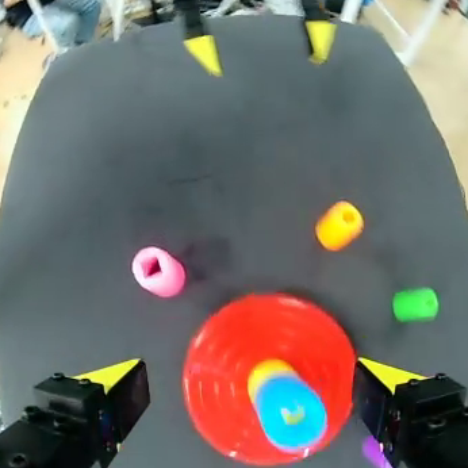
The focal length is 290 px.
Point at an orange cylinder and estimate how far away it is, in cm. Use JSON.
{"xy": [340, 225], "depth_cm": 25.3}
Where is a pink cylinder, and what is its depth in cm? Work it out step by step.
Position in the image: (157, 269)
Endpoints: (146, 290), (170, 255)
Apparent size = sqrt((170 - 146)^2 + (290 - 255)^2) = 42 px
True size ≈ 3.6 cm
Distance = focal length * true size / apparent size = 290 * 3.6 / 42 = 24.9 cm
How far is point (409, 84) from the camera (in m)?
0.355
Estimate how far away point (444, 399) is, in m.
0.062
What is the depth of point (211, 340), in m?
0.251
